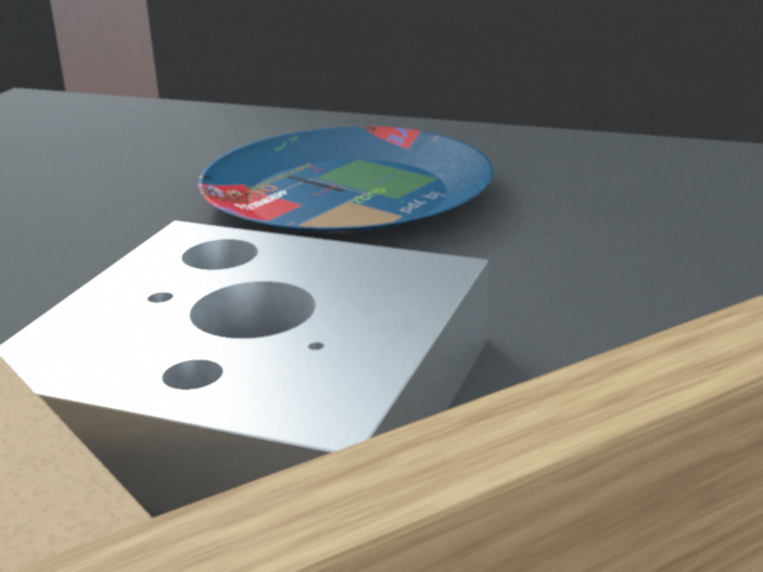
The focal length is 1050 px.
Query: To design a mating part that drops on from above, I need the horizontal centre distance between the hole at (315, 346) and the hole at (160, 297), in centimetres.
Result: About 7 cm.
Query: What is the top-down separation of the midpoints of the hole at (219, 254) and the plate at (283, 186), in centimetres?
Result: About 14 cm.
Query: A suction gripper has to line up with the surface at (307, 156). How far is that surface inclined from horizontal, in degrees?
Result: About 25 deg.
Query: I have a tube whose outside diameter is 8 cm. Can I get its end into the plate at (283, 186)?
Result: Yep.
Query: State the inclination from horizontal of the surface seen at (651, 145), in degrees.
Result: About 0 deg.
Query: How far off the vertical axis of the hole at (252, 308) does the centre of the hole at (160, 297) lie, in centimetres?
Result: About 3 cm.
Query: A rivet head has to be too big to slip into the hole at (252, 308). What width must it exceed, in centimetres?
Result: About 4 cm.
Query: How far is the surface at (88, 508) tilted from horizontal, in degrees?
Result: About 0 deg.
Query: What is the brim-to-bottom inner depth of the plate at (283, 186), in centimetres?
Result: About 1 cm.
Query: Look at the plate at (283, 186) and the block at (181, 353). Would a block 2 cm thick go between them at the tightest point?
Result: Yep.
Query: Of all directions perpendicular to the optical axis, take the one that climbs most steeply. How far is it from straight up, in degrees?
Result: About 26 deg.
